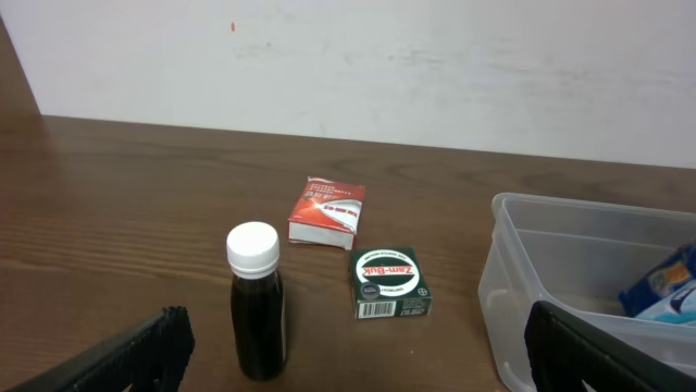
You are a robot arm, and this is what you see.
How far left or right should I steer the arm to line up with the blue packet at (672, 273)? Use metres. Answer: It's 0.251 meters right.
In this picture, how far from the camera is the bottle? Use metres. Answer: Looks like 0.208 meters.
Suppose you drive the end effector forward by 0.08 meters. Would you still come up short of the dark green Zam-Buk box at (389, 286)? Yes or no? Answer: yes
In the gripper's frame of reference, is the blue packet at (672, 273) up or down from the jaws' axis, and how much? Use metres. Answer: The TCP, moving up or down in the end effector's frame to center on the blue packet at (672, 273), needs to go 0.101 meters down.
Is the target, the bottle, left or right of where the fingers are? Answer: Left, that's it.
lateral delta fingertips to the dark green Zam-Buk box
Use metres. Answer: Estimate: 0.033 meters right.
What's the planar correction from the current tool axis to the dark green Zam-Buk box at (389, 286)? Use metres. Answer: It's 0.033 meters right and 0.125 meters down in the gripper's frame.
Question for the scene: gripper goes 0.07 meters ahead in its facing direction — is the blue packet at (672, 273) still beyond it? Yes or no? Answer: yes
